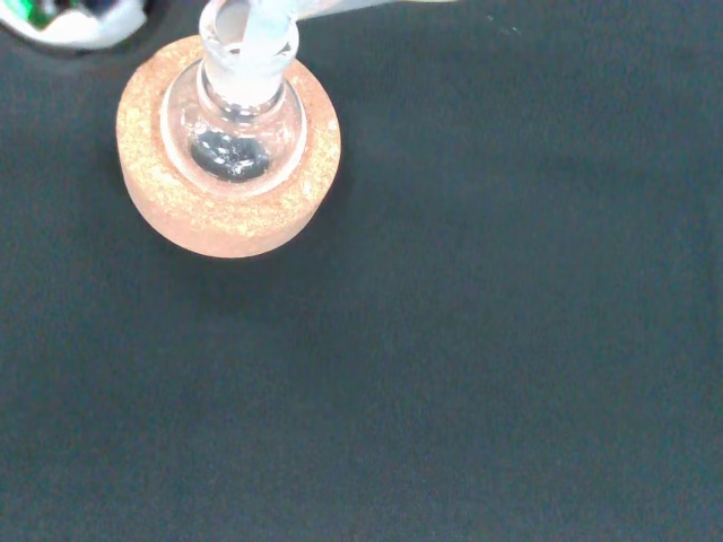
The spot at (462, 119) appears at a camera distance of 30.6 cm.
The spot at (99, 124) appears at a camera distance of 26.4 cm.
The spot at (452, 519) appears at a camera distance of 26.1 cm.
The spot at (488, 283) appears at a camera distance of 29.0 cm.
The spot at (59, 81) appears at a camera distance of 26.4 cm.
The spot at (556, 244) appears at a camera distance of 30.3 cm.
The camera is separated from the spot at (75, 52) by 26.8 cm.
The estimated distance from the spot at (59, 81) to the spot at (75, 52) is 1.4 cm.
